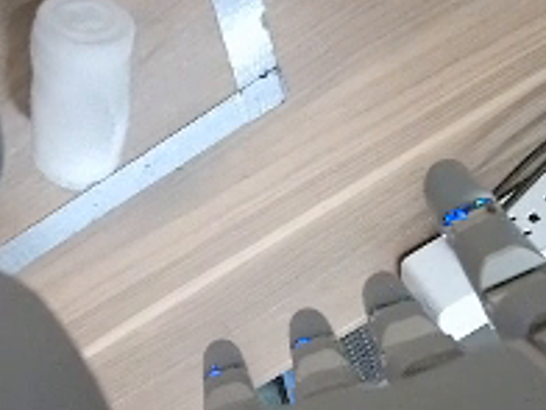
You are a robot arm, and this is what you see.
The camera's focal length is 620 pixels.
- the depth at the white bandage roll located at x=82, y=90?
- Roughly 18.5 centimetres from the viewpoint.
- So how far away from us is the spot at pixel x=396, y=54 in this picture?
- 30.5 centimetres or so.
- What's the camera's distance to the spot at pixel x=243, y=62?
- 25.6 centimetres from the camera.
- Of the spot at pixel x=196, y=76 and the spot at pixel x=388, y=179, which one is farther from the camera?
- That's the spot at pixel x=388, y=179.
